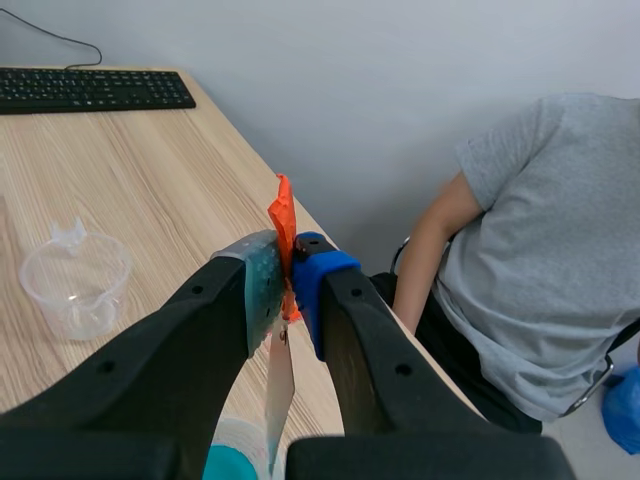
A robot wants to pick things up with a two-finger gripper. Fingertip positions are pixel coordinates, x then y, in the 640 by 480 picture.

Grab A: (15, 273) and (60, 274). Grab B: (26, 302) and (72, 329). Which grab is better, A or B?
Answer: A

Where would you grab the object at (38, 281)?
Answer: [[30, 247], [69, 274]]

